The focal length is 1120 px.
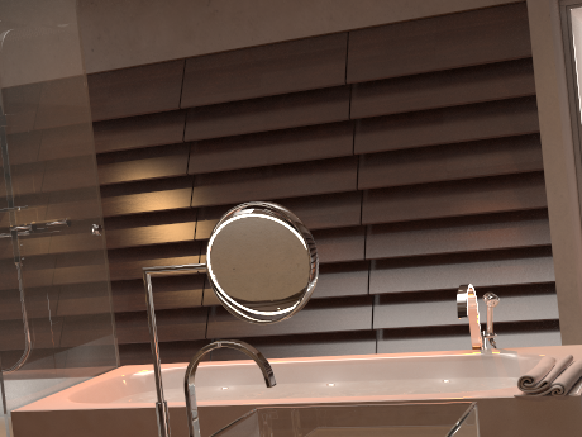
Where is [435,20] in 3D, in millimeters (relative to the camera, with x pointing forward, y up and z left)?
(6016, 1040, -758)

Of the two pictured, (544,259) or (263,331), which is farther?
(263,331)

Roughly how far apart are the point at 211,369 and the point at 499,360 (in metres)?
1.18

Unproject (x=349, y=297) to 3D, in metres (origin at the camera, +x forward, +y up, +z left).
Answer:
(6.21, -0.43, -0.32)

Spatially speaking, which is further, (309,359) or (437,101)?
(437,101)

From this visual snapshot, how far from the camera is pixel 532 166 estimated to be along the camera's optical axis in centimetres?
576

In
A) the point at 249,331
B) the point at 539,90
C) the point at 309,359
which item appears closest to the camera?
the point at 309,359

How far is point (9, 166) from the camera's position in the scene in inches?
166

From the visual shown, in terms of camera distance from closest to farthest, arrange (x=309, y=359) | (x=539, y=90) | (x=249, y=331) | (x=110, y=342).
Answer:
(x=309, y=359), (x=110, y=342), (x=539, y=90), (x=249, y=331)

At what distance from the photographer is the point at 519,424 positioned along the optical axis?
3.45m

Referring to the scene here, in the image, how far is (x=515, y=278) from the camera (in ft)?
19.1

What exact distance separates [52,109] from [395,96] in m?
2.11

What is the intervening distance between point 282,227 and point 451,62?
4372mm

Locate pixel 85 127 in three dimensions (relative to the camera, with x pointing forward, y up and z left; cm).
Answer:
(480, 39, 89)

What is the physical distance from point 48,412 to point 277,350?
2466 millimetres

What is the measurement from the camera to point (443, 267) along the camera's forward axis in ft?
19.7

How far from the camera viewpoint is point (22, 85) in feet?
14.3

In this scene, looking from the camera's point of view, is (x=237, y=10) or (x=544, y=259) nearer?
(x=544, y=259)

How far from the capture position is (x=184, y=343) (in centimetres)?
655

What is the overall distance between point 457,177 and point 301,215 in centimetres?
88

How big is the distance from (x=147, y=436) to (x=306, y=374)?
2.84 feet

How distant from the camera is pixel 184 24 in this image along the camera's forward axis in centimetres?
641

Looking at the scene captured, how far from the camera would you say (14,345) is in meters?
4.14
